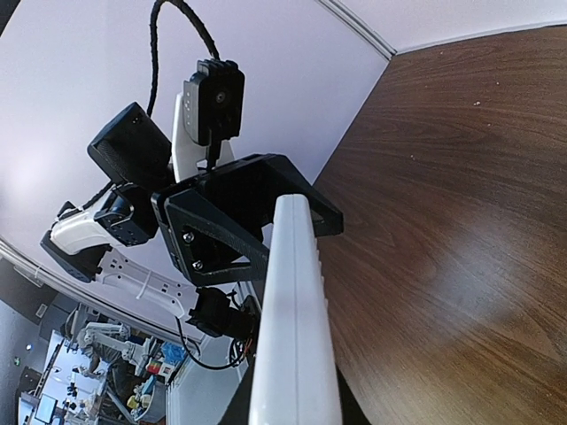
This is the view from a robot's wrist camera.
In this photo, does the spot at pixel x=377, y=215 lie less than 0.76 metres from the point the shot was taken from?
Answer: yes
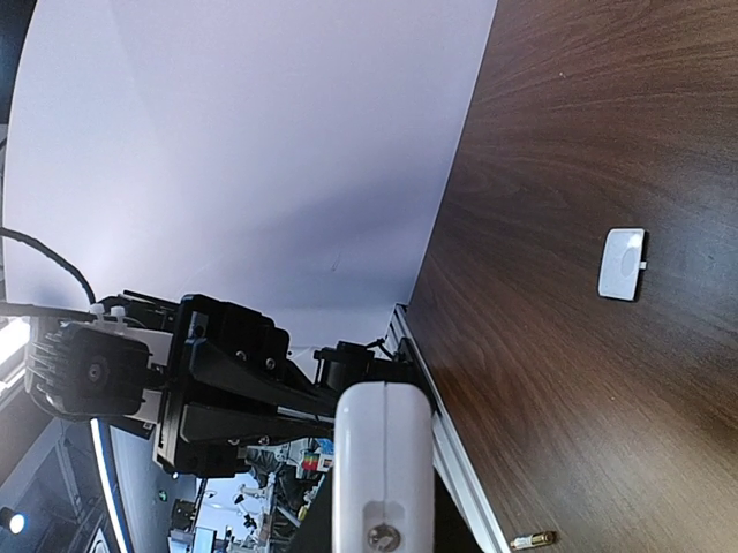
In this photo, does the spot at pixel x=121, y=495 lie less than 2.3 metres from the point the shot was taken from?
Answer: no
